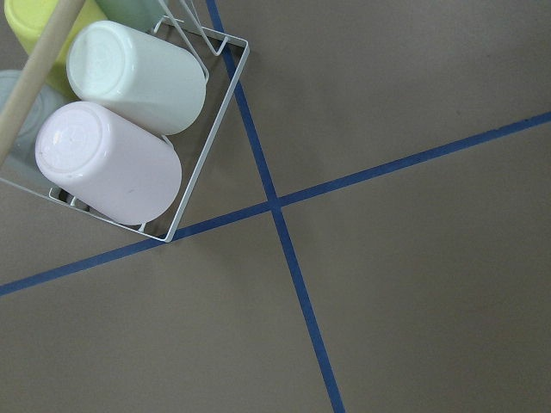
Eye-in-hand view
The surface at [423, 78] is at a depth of 41.3cm.
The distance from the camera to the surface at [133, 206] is 28.9cm.
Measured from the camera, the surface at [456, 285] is 37.3cm away.
